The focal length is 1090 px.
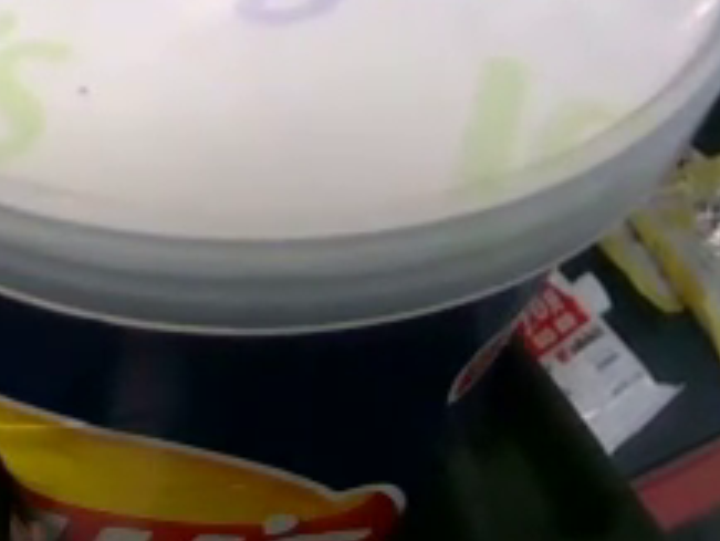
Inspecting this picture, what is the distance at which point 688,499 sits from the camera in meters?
0.801

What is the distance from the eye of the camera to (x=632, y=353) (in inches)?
33.33

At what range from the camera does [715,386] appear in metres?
0.828

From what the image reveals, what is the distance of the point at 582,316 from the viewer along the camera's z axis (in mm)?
824

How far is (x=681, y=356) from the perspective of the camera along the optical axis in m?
0.845

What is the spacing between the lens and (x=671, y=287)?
34.45 inches
